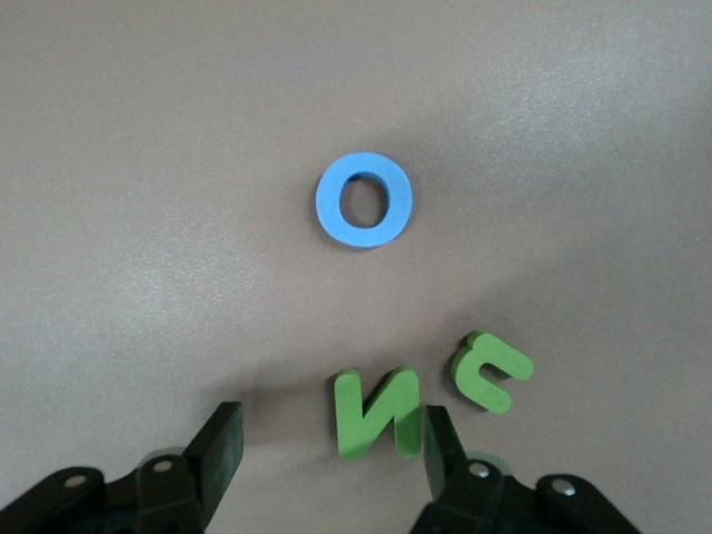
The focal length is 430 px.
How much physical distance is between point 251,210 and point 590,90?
128 millimetres

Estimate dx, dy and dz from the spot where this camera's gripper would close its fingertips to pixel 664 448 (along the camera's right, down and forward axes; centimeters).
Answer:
(12.8, 0.6, 0.0)

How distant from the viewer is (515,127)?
15.3 centimetres

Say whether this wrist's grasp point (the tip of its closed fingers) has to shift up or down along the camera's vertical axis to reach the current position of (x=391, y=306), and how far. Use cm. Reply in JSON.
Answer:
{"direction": "up", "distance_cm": 5.0}

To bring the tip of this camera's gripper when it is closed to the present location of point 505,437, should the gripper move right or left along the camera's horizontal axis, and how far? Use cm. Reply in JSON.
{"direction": "right", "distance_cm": 6.6}

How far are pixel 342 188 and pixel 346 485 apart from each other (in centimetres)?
11.0

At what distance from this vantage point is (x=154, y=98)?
0.489 ft

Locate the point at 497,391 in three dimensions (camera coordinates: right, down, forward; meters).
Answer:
(0.049, 0.042, 0.153)

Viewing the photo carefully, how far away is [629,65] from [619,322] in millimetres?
93

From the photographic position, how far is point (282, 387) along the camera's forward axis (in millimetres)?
159

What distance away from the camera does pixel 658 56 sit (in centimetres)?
15.3

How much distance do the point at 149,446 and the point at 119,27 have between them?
15.0 centimetres

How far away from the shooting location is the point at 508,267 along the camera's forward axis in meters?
0.157

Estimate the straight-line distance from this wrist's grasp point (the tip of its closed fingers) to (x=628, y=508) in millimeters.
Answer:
119

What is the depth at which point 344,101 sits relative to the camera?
0.495 feet

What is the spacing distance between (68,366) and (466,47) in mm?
183

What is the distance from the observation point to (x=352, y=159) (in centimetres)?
14.5

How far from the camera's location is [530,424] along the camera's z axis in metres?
0.162

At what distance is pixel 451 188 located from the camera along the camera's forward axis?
0.507ft

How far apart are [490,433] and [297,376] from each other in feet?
0.248

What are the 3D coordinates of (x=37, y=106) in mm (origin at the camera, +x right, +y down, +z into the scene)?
(-112, -57, 148)

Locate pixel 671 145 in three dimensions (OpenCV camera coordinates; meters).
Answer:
(0.113, -0.046, 0.155)
